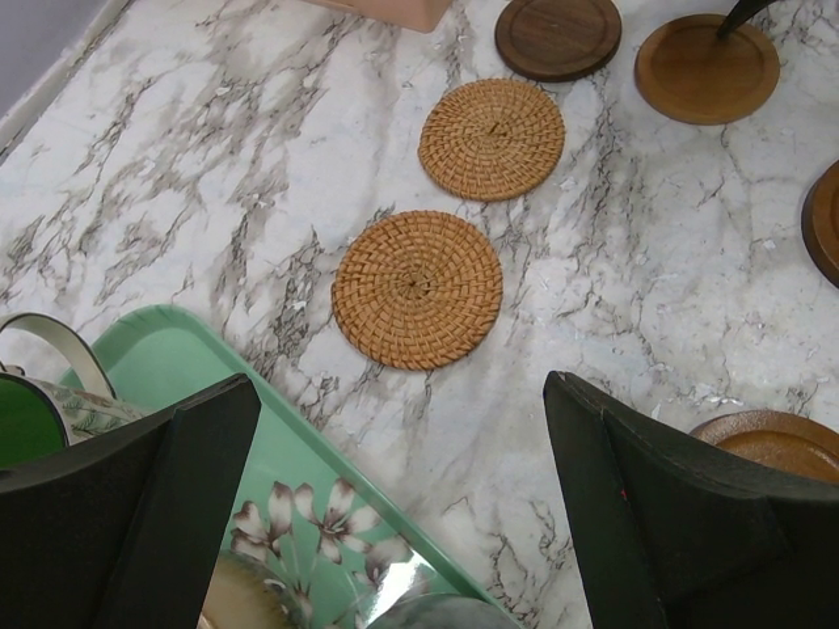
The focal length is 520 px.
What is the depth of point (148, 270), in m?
0.363
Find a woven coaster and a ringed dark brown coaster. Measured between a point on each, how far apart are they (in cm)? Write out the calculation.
Woven coaster: at (417, 282), depth ≈ 32.2 cm
Ringed dark brown coaster: at (548, 39), depth ≈ 36.8 cm
Difference in the image plane ≈ 20.2 cm
Depth difference = 36.8 - 32.2 = 4.6 cm
Distance = √(difference in the image plane² + depth difference²) = √(20.2² + 4.6²) = 20.7 cm
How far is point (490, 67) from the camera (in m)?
0.376
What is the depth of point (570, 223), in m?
0.326
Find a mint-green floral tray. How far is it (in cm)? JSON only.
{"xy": [338, 544], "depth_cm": 28.0}
